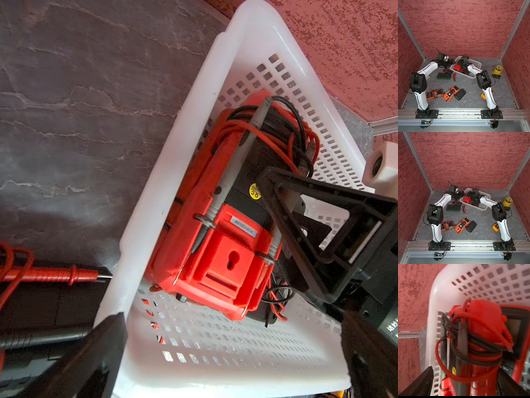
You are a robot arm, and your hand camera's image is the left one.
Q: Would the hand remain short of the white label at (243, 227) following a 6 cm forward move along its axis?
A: Yes
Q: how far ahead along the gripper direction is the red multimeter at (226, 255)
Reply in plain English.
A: For the fingertips to be even with the red multimeter at (226, 255), the arm must advance 6 cm.
